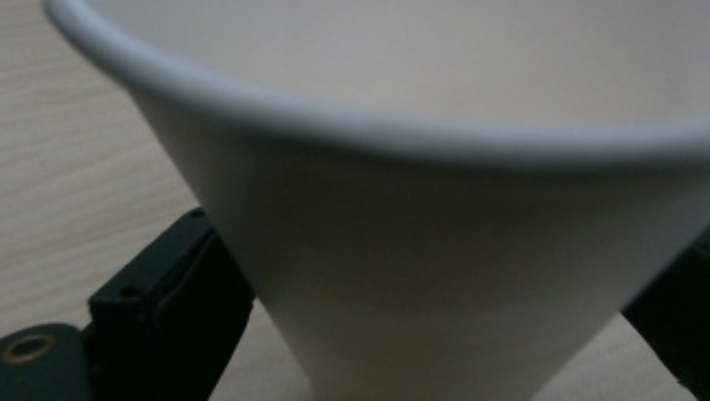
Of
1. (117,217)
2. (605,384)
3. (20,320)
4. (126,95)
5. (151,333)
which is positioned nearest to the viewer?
(151,333)

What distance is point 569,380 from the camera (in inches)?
4.91

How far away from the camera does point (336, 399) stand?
3.49 inches

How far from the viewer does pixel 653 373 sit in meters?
0.124

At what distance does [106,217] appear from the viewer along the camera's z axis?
6.92 inches

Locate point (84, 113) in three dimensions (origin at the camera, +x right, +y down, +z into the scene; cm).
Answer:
(-11.7, -3.8, 21.9)

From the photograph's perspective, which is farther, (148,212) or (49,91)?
(49,91)

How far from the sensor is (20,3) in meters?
0.303

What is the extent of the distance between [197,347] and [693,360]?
3.08 inches

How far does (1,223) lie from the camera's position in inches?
6.94

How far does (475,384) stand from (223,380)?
0.257ft

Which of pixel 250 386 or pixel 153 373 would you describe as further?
pixel 250 386

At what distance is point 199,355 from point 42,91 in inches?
8.28

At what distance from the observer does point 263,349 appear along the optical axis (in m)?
0.138

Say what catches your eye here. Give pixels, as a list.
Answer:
- paper cup (450,197)

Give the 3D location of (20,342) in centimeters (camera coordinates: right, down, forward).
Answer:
(-4.3, 1.8, 6.6)

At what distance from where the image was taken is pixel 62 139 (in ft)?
0.678

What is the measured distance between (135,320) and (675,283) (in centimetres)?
8.2
